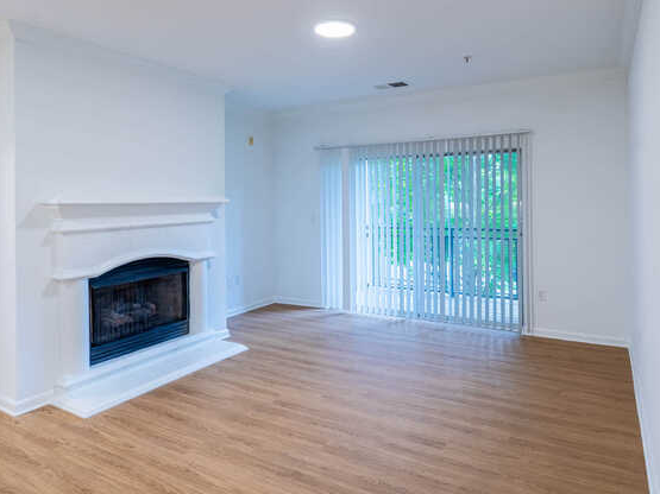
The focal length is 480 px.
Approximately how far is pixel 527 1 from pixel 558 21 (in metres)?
0.46

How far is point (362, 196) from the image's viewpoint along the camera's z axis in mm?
5705

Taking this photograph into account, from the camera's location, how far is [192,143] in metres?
4.44

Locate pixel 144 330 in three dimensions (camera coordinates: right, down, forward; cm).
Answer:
(-155, 70, 404)

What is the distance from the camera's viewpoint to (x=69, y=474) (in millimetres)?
2457

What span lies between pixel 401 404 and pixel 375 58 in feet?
8.91

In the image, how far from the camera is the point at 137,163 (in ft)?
13.0

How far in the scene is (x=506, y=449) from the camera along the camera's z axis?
8.43 ft

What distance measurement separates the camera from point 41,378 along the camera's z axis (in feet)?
10.9

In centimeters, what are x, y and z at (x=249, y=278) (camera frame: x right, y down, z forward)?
(-102, 40, 604)

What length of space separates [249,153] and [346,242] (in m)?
1.63

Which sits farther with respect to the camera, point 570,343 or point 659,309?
point 570,343

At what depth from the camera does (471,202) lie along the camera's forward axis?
487 centimetres

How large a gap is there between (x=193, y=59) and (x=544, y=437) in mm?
3736

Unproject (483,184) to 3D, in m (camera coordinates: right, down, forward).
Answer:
(1.57, -0.64, 4.80)

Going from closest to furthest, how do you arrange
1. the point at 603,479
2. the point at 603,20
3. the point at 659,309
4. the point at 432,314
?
the point at 659,309 < the point at 603,479 < the point at 603,20 < the point at 432,314

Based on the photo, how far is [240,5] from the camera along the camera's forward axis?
9.52 ft

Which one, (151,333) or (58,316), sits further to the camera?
(151,333)

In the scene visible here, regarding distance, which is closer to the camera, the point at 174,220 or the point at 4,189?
the point at 4,189

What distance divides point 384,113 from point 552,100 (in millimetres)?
1790

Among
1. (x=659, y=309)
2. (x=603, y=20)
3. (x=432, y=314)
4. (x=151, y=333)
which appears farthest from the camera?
(x=432, y=314)

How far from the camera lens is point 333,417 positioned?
9.94ft

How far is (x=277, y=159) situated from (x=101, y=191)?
2958mm
